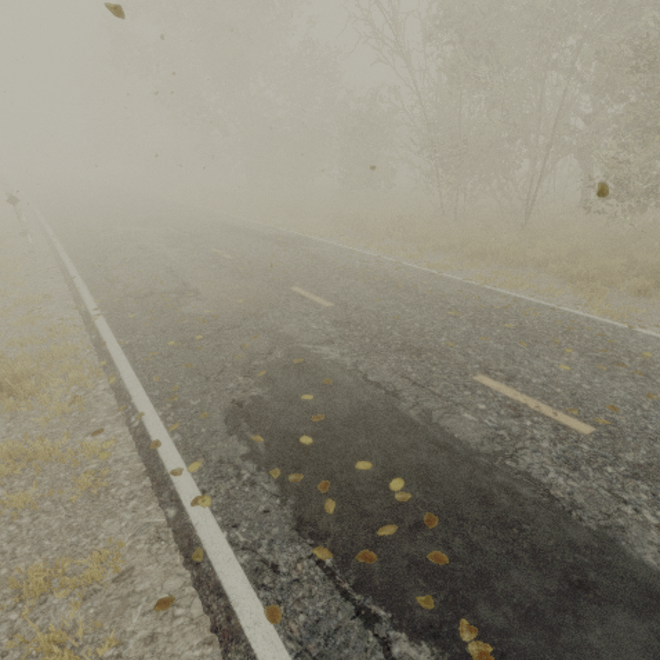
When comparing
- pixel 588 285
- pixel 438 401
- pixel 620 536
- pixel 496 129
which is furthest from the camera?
pixel 496 129

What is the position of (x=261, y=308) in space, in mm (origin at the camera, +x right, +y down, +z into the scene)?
(-1255, -375, 8319)

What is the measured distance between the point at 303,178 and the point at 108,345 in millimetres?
24283

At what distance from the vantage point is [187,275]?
10.7 m

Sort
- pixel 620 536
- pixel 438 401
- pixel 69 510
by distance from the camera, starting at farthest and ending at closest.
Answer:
1. pixel 438 401
2. pixel 69 510
3. pixel 620 536

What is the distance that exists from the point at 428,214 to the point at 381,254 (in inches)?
283

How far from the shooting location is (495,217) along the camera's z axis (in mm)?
17015

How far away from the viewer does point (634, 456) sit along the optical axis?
3994mm

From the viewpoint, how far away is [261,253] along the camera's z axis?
12.7m

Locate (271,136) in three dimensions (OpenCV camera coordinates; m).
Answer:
(-3.80, -12.70, 30.26)

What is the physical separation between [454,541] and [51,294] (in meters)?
10.5

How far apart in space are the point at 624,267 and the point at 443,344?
8.29 metres

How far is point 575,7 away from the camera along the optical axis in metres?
12.9

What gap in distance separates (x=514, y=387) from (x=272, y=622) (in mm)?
3812

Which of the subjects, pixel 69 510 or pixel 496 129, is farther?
pixel 496 129

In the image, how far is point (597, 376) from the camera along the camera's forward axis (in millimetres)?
5487

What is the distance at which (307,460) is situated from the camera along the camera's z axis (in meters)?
4.25

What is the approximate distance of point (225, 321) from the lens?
7835 millimetres

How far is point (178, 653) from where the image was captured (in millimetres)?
2765

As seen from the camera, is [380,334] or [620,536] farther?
[380,334]

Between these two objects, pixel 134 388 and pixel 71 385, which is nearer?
pixel 134 388

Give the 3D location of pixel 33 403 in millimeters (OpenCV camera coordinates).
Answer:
(-3845, 979, 5856)

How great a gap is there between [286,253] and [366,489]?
9.68 m
